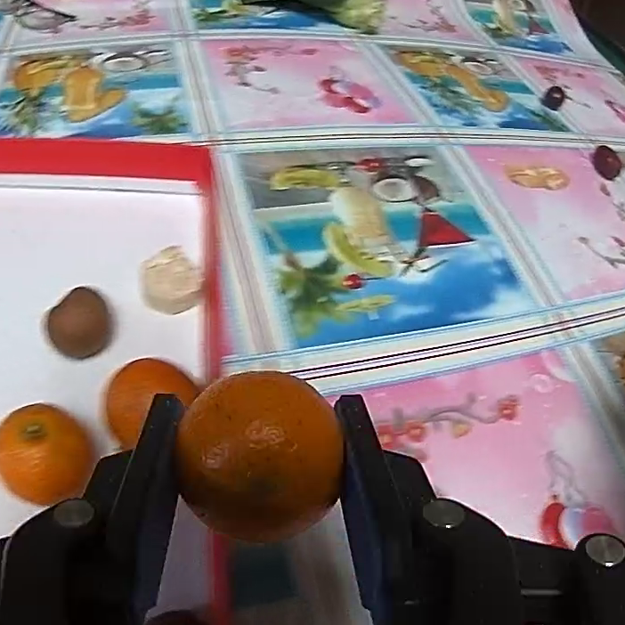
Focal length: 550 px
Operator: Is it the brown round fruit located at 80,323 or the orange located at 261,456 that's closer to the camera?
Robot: orange
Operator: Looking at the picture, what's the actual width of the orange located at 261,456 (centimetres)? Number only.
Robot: 3.1
